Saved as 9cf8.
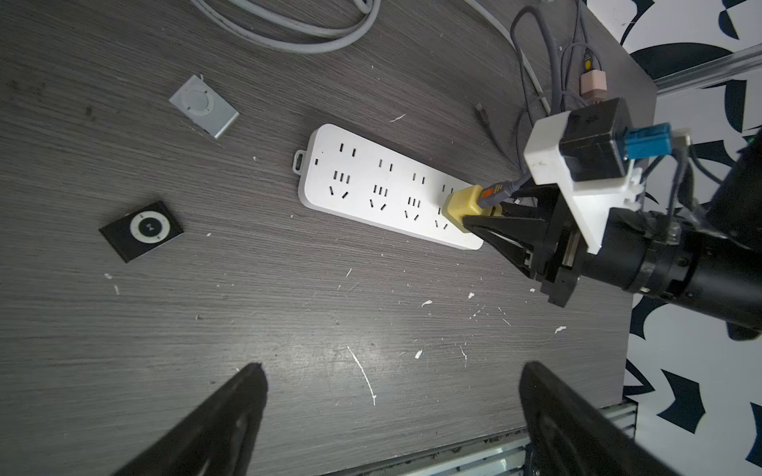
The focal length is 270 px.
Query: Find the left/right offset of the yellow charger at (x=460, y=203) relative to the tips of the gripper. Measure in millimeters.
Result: right: 71
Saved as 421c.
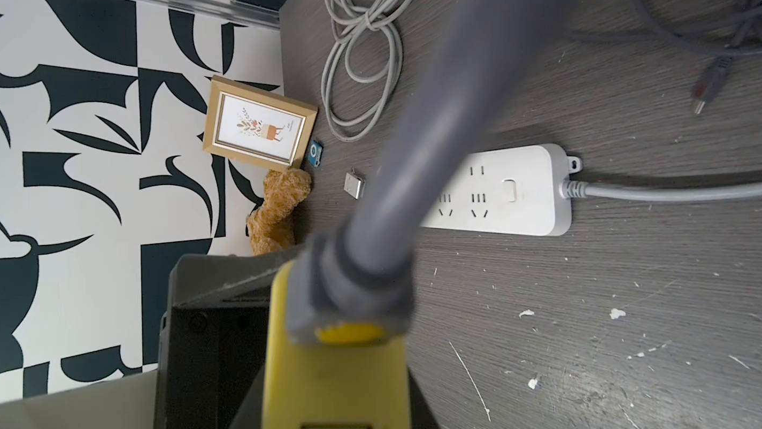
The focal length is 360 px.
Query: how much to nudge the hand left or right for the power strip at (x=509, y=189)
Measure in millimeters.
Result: right: 154
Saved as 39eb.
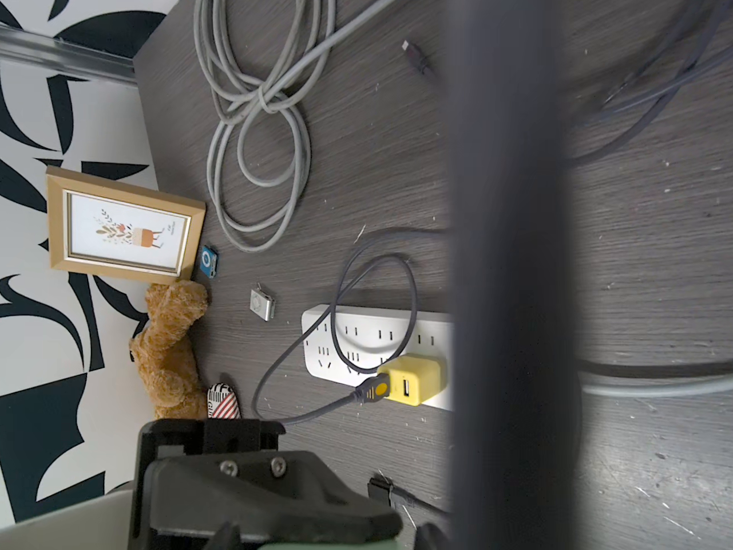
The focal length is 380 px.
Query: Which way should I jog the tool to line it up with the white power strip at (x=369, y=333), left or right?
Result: right
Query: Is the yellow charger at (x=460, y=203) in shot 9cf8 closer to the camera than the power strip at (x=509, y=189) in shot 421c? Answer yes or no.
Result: yes
